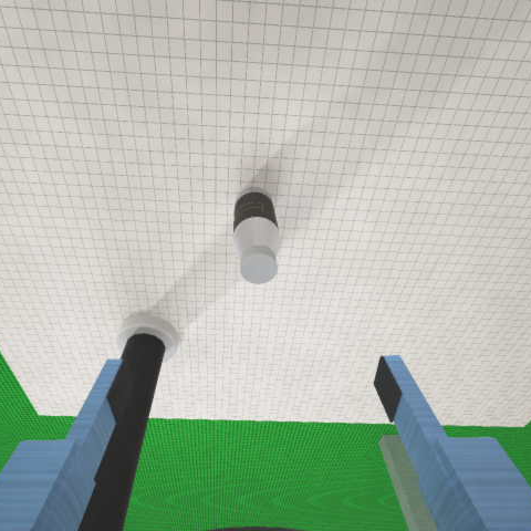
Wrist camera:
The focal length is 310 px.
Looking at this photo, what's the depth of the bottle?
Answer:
about 0.26m
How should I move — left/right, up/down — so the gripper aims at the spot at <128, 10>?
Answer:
0.10m to the left and 0.17m up
